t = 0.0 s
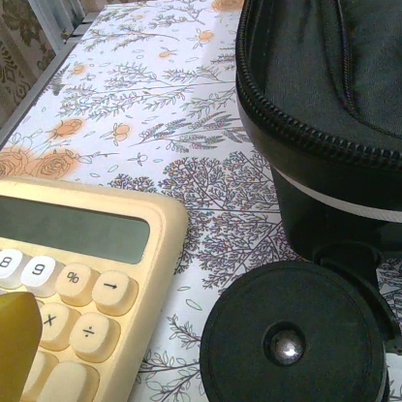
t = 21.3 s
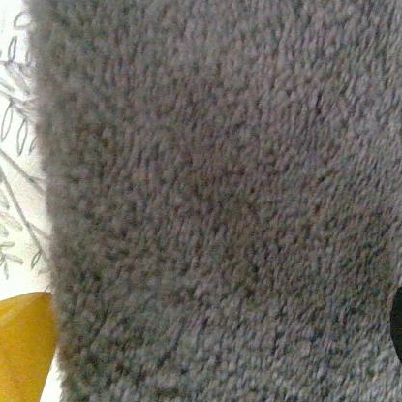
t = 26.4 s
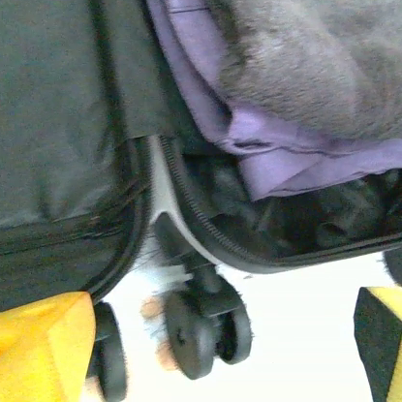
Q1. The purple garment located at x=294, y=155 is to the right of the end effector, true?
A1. Yes

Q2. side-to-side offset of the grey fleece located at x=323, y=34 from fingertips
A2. 6.8 cm to the right, more or less.

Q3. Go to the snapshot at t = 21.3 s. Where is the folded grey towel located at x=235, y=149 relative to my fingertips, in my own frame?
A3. The folded grey towel located at x=235, y=149 is 0.2 cm to the right, 3.3 cm up and 2.3 cm forward.

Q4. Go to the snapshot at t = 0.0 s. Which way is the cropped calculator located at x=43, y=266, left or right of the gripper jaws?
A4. My answer: left.

